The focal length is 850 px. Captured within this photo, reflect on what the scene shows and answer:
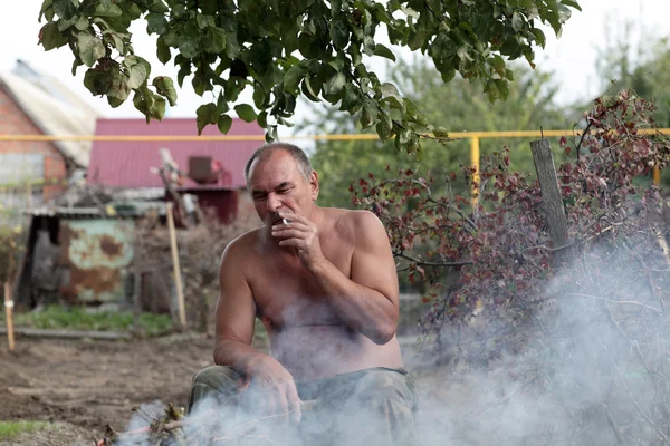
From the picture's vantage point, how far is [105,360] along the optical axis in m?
8.84

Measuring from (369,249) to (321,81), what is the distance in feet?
2.29

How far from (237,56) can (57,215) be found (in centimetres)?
951

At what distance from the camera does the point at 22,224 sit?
40.3ft

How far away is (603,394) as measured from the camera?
11.3 ft

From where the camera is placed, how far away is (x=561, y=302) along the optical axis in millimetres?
3510

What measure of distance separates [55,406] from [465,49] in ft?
13.8

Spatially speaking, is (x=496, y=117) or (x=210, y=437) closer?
(x=210, y=437)

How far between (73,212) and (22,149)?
162 inches

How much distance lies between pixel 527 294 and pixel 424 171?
7898 mm

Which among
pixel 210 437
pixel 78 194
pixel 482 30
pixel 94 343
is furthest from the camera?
pixel 78 194

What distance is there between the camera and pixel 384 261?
3.35 meters

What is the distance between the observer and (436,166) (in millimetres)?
11625

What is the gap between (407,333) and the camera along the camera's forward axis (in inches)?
370

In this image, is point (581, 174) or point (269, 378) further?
point (581, 174)

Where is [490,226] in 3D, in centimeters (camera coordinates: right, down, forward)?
(75, 2, 410)

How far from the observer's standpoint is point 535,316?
364 centimetres

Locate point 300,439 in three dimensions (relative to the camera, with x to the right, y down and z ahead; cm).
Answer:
(-13, 80, 312)

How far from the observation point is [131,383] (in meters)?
7.49

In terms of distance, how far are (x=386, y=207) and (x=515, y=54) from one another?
1188 millimetres

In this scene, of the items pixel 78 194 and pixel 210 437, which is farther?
pixel 78 194

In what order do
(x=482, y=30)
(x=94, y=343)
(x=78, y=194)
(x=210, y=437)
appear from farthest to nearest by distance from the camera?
1. (x=78, y=194)
2. (x=94, y=343)
3. (x=482, y=30)
4. (x=210, y=437)

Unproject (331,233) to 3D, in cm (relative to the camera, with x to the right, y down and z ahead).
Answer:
(-2, 4, 349)
